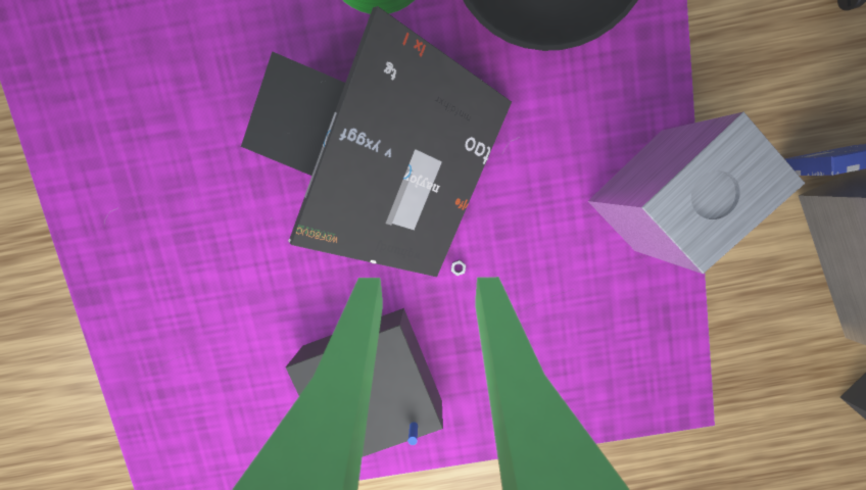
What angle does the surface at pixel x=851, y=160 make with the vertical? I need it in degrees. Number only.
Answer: 90
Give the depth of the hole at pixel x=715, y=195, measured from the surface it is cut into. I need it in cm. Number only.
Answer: 0.3
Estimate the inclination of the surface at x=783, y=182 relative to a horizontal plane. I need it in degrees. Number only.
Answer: 0
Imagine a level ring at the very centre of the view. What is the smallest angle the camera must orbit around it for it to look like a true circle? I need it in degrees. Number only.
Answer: 9
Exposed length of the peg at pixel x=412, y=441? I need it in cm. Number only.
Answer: 1.6
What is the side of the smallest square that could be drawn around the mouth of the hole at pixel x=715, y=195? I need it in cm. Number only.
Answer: 2.5
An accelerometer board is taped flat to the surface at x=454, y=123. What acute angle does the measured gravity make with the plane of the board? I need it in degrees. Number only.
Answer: 54
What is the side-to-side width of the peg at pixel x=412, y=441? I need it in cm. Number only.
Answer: 0.6
